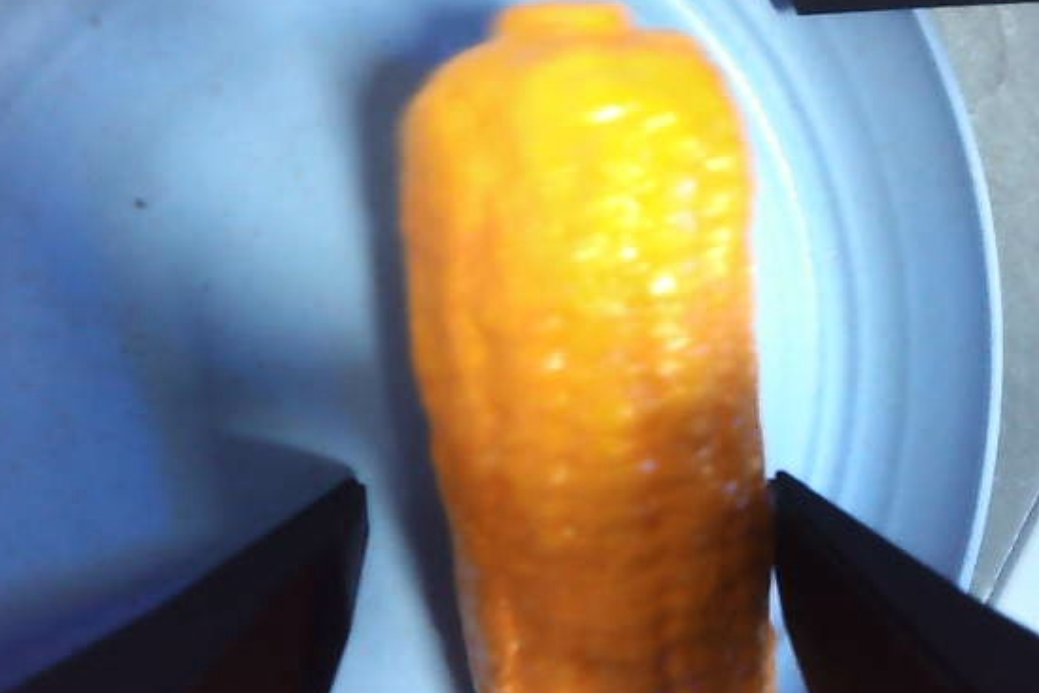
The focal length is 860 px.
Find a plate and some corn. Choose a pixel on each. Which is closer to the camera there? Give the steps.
Plate: pixel (178, 125), depth ≈ 13.3 cm
Corn: pixel (594, 405), depth ≈ 10.4 cm
Compare the depths: 10.4 < 13.3
Closer: corn
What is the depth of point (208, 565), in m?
0.131
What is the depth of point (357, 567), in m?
0.119
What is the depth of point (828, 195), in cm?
18.1
